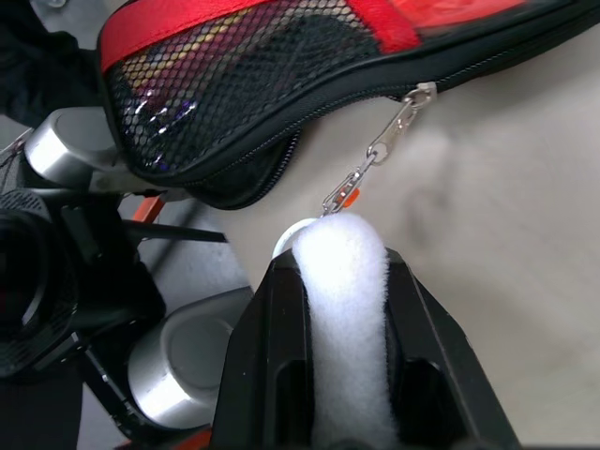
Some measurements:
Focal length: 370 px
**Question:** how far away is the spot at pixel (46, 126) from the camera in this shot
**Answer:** Approx. 23.8 cm.

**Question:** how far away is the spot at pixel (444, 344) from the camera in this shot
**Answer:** Approx. 6.1 cm.

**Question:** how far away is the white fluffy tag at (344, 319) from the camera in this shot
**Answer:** Approx. 6.7 cm.

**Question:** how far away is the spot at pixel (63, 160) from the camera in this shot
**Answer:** Approx. 23.6 cm.

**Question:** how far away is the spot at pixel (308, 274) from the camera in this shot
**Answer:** Approx. 7.3 cm.

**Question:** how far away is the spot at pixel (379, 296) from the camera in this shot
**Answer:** Approx. 7.0 cm.

